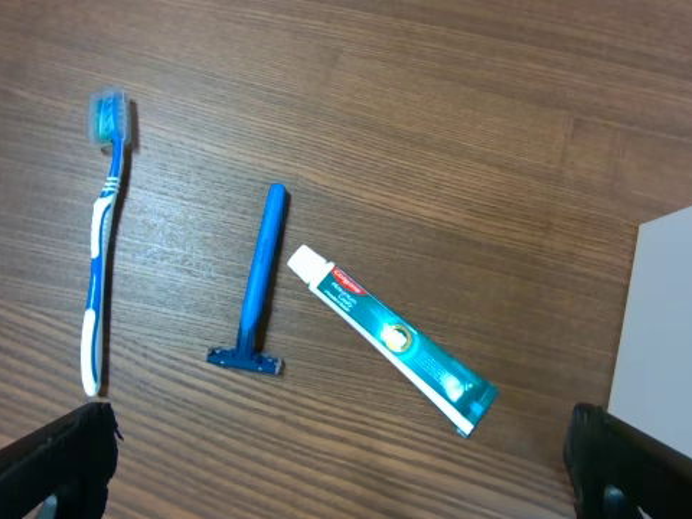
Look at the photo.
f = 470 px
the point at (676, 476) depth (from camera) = 65 millimetres
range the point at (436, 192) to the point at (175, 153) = 168 millimetres
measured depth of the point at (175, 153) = 298 millimetres
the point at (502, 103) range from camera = 312 millimetres
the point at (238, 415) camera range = 271 millimetres
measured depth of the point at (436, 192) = 299 millimetres
